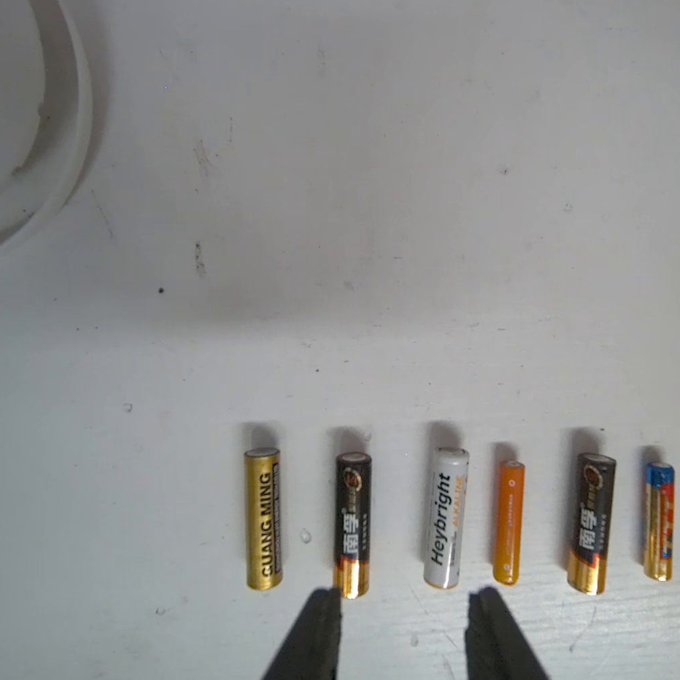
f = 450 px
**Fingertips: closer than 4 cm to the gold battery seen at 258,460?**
No.

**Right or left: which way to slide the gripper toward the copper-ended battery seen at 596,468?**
Right.

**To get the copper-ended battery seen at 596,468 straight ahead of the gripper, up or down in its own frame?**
Down.

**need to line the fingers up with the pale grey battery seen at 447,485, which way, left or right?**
Right.

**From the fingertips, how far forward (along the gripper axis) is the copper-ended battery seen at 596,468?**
7.3 cm.

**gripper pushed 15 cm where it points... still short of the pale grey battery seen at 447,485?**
No.

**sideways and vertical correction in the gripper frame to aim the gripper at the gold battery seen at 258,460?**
5.6 cm to the left / 2.3 cm down.

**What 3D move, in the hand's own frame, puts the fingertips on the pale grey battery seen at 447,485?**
1.4 cm to the right / 3.1 cm down / 6.9 cm forward.

